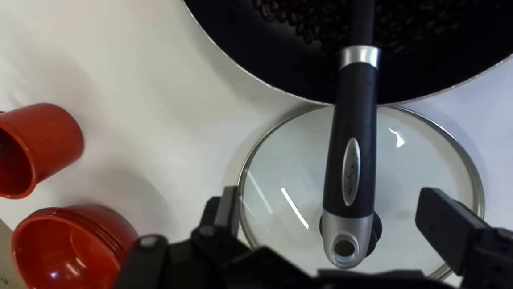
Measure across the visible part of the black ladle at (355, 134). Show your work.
Real size ≈ 2.6 cm
Endpoints: (330, 134), (376, 134)
Apparent size = 376 - 330 = 46 px
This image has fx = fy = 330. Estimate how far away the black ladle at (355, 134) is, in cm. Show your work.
Depth = focal length × real size / apparent size = 330 × 2.6 / 46 = 18.7 cm
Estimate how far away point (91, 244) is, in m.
0.446
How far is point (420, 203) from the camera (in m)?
0.159
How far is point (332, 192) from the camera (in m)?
0.192
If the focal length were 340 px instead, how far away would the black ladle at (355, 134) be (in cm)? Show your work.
Depth = focal length × real size / apparent size = 340 × 2.6 / 46 = 19.2 cm
